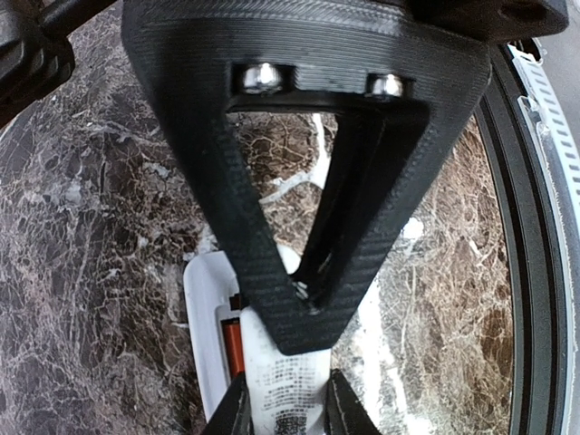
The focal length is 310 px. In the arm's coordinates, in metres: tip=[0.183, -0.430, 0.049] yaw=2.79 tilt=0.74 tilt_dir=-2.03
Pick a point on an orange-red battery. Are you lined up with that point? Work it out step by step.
Orange-red battery: pixel (234, 343)
Going straight down, the gripper lands at: (289, 383)
Gap right in the picture ≈ -0.019 m
Gap up in the picture ≈ 0.013 m
Picture right, in the arm's axes = (cos(yaw), sin(yaw)) = (cos(2.79), sin(2.79)) = (-0.939, 0.344)
Picture up, in the arm's axes = (-sin(yaw), cos(yaw)) = (-0.344, -0.939)
Move = gap right × picture right + gap up × picture up = -0.019 × (-0.939, 0.344) + 0.013 × (-0.344, -0.939) = (0.013, -0.019) m
New position = tip + move = (0.183, -0.430) + (0.013, -0.019) = (0.196, -0.449) m
Distance to move = √(0.013² + (-0.019)²) = 0.023 m
Lined up (within 0.02 m)? 0.023 ≥ 0.02, so no
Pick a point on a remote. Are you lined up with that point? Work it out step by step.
Remote: pixel (201, 309)
Going straight down, the gripper lands at: (289, 383)
Gap right in the picture ≈ -0.032 m
Gap up in the picture ≈ 0.026 m
Picture right, in the arm's axes = (cos(yaw), sin(yaw)) = (cos(2.79), sin(2.79)) = (-0.939, 0.344)
Picture up, in the arm's axes = (-sin(yaw), cos(yaw)) = (-0.344, -0.939)
Move = gap right × picture right + gap up × picture up = -0.032 × (-0.939, 0.344) + 0.026 × (-0.344, -0.939) = (0.021, -0.035) m
New position = tip + move = (0.183, -0.430) + (0.021, -0.035) = (0.204, -0.465) m
Distance to move = √(0.021² + (-0.035)²) = 0.041 m
Lined up (within 0.02 m)? 0.041 ≥ 0.02, so no
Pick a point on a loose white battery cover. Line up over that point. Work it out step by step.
Loose white battery cover: pixel (285, 381)
Going straight down, the gripper lands at: (289, 383)
Gap right in the picture ≈ -0.002 m
Gap up in the picture ≈ 0.003 m
Picture right, in the arm's axes = (cos(yaw), sin(yaw)) = (cos(2.79), sin(2.79)) = (-0.939, 0.344)
Picture up, in the arm's axes = (-sin(yaw), cos(yaw)) = (-0.344, -0.939)
Move = gap right × picture right + gap up × picture up = -0.002 × (-0.939, 0.344) + 0.003 × (-0.344, -0.939) = (0.001, -0.004) m
New position = tip + move = (0.183, -0.430) + (0.001, -0.004) = (0.184, -0.434) m
Distance to move = √(0.001² + (-0.004)²) = 0.004 m
Lined up already (within 0.02 m)? 0.004 < 0.02, so yes
